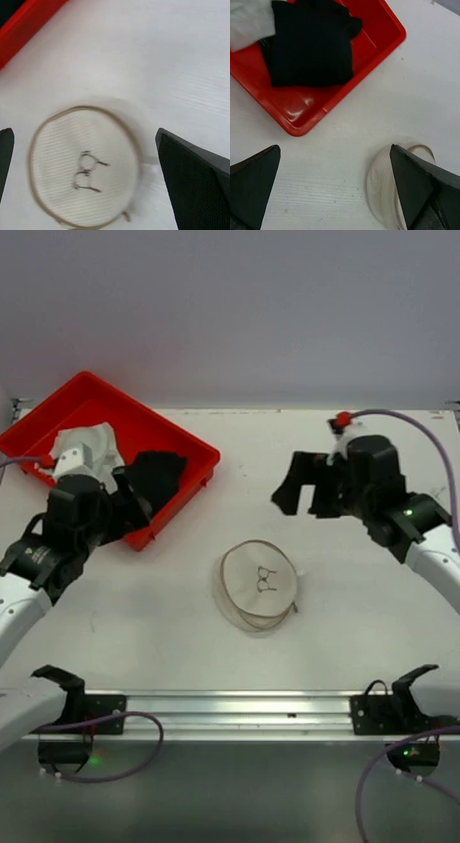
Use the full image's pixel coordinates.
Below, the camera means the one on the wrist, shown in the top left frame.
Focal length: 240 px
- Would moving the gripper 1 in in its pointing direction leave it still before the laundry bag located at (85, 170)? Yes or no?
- yes
